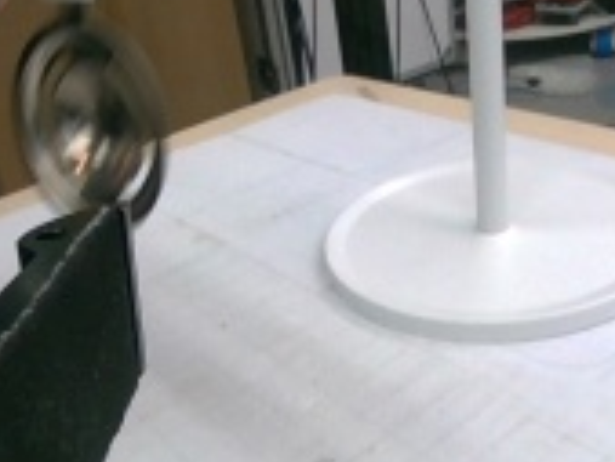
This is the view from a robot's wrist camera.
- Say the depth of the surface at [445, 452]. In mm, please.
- The depth is 331 mm.
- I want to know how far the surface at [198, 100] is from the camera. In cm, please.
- Roughly 213.9 cm.
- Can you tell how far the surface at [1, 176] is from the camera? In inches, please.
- 73.5 in or so.
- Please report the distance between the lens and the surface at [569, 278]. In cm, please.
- I'd estimate 41.4 cm.
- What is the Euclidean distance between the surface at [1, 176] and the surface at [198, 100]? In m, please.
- approx 0.545 m
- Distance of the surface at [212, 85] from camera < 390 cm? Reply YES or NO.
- YES
